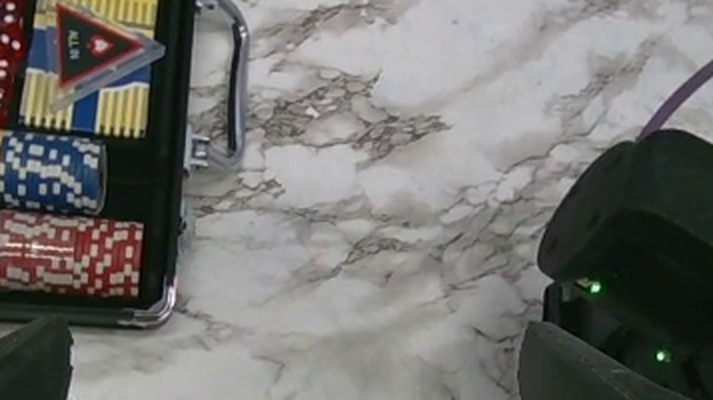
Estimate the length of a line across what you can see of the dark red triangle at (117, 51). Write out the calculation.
Physical size: about 5.7 cm
Edges: (56, 54), (163, 49)
Size in pixels = sqrt((163 - 56)^2 + (54 - 49)^2) = 107 px
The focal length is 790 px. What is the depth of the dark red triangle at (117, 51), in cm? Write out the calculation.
Depth = focal length * physical size / size in pixels = 790 * 5.7 / 107 = 42.1 cm
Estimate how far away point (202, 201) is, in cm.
45.1
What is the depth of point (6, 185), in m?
0.383
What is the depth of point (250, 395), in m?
0.423
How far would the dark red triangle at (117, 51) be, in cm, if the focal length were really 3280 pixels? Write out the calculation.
Depth = focal length * physical size / size in pixels = 3280 * 5.7 / 107 = 174.7 cm
